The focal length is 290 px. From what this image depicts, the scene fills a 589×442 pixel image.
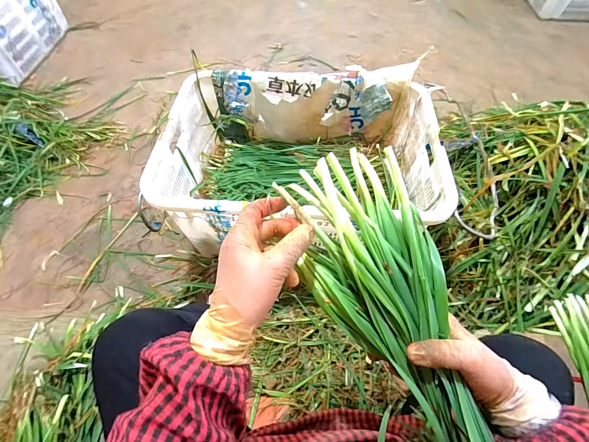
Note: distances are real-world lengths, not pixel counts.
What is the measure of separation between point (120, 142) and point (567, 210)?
1.524 meters

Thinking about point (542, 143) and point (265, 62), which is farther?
point (265, 62)

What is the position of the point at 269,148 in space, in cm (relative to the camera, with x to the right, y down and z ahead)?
(-8.6, -25.1, 101.9)

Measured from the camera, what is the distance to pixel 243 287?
250 mm

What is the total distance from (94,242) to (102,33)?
4.781ft

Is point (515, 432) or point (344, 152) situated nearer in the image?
point (515, 432)

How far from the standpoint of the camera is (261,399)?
0.711 metres

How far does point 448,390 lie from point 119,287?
3.032ft

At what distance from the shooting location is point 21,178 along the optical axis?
1107 mm

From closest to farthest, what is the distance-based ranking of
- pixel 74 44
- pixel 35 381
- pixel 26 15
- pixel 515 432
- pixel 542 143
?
pixel 515 432
pixel 35 381
pixel 542 143
pixel 26 15
pixel 74 44

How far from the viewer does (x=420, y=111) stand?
827mm

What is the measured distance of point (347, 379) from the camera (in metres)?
0.730

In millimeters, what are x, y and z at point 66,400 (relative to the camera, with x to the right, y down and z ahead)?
(-453, 357, 586)

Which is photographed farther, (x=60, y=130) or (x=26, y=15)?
(x=26, y=15)

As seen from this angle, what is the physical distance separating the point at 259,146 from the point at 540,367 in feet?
2.923

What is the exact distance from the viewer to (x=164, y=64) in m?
1.552

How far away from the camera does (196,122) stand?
0.899 m

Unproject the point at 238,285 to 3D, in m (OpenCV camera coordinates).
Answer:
(-0.048, 0.055, 0.252)

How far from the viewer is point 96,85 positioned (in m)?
1.464

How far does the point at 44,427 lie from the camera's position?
0.558 meters

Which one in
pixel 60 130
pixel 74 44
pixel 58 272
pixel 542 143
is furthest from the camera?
pixel 74 44

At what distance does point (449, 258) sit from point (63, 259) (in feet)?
3.906

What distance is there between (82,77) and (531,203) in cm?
192.8
